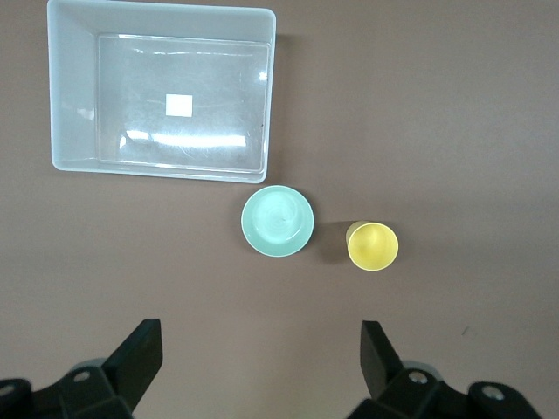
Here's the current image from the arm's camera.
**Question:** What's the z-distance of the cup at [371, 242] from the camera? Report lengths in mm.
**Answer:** Approximately 562 mm.

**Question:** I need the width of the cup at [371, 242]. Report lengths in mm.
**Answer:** Best guess: 77 mm.

